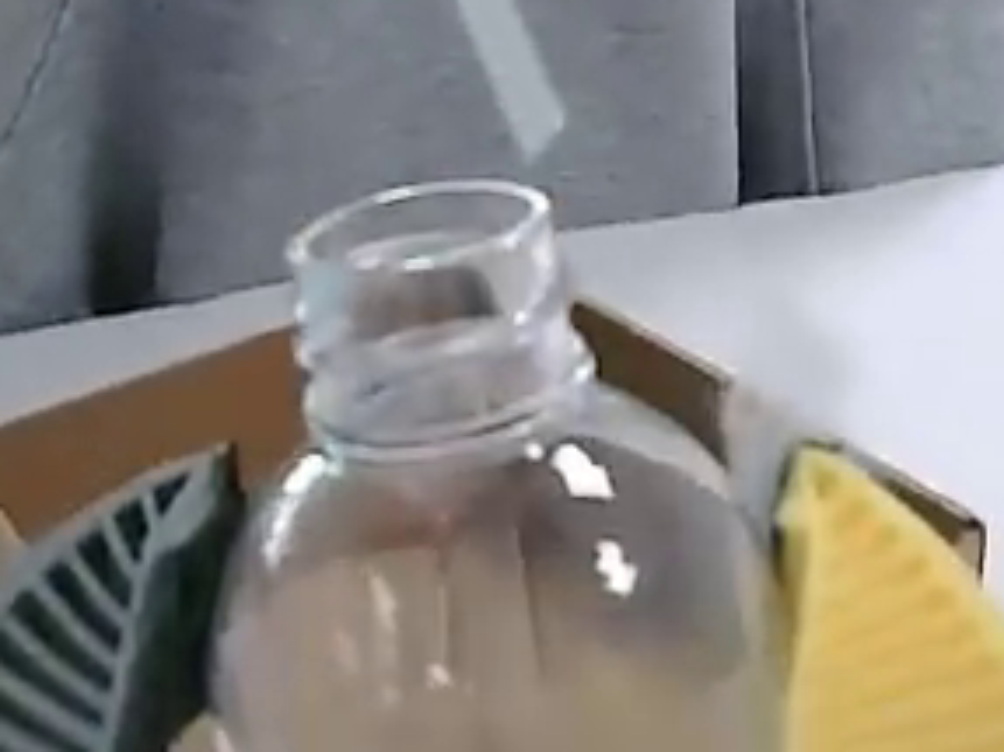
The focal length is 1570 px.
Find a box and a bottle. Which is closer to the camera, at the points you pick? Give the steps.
Box: at (50, 480), depth ≈ 36.2 cm
Bottle: at (495, 666), depth ≈ 10.6 cm
Compare the depths: 10.6 < 36.2
Answer: bottle
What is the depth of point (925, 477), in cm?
38.3
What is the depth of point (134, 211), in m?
0.51
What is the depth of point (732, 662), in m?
0.11
